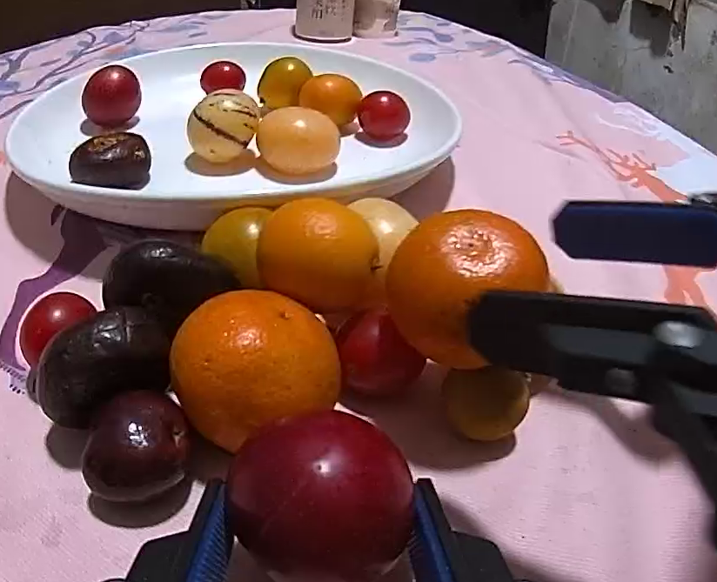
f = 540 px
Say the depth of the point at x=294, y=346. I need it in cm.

13.3cm

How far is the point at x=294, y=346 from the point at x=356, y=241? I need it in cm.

4.1cm

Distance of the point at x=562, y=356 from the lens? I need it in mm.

94mm

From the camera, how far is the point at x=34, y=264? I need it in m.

0.206m

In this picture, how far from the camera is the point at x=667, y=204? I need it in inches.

5.3in

